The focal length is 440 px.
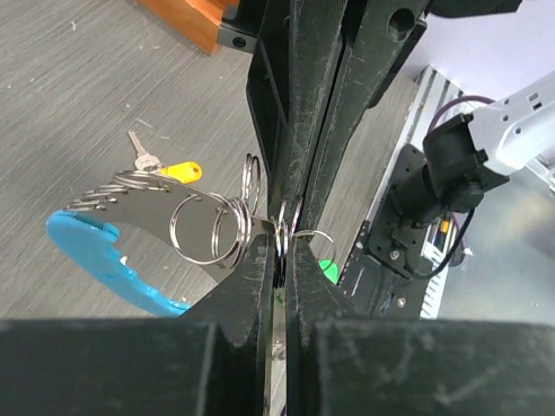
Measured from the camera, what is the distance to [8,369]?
3.3 centimetres

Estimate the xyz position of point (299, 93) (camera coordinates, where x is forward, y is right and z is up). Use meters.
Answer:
(0.140, 0.007, 0.037)

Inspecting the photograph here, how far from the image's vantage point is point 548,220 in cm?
70.4

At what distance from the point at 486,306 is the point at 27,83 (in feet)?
1.907

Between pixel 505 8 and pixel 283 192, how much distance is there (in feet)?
0.608

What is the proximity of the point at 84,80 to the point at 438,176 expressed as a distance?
0.386m

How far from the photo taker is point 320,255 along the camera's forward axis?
48.7 cm

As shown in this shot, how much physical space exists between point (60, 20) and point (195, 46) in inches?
5.92

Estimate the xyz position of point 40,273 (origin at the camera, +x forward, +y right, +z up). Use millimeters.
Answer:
(361, -193, -53)

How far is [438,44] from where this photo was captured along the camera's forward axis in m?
0.725

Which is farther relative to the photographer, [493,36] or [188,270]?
[493,36]

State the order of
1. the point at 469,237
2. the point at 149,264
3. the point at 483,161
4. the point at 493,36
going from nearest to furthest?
the point at 149,264, the point at 483,161, the point at 469,237, the point at 493,36

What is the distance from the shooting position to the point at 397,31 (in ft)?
0.454

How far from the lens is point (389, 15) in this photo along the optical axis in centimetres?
13.4

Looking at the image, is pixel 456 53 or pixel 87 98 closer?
pixel 87 98

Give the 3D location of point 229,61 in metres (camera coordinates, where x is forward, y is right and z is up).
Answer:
(0.554, -0.061, 0.185)

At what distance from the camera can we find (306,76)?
13.9cm

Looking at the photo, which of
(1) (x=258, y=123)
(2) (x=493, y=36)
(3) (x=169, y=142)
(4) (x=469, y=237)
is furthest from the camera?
(2) (x=493, y=36)

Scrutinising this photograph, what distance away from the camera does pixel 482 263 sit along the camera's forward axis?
1.942ft

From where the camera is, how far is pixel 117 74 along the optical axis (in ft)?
1.555

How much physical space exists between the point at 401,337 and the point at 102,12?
56.3 cm

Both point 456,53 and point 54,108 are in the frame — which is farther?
point 456,53

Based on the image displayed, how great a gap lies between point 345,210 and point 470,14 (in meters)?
0.316
